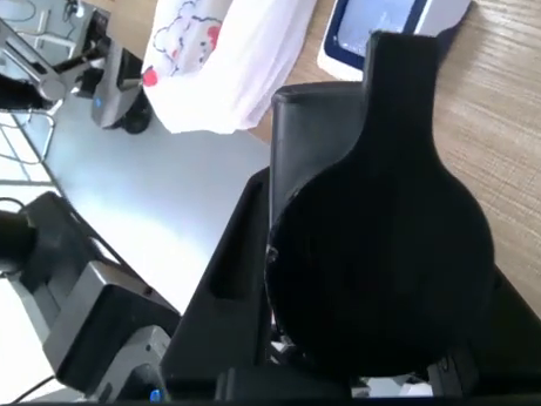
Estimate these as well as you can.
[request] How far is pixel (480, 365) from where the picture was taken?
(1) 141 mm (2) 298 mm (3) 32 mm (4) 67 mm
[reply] (4) 67 mm
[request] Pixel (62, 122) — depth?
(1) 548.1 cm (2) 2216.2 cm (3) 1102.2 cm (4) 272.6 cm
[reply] (4) 272.6 cm
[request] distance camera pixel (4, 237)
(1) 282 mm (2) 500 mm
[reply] (2) 500 mm
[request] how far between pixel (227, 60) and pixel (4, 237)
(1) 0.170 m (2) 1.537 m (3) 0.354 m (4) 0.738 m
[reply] (3) 0.354 m
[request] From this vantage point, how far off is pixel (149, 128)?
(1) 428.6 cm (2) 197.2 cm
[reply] (2) 197.2 cm
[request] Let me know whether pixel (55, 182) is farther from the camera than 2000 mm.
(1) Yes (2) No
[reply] (1) Yes
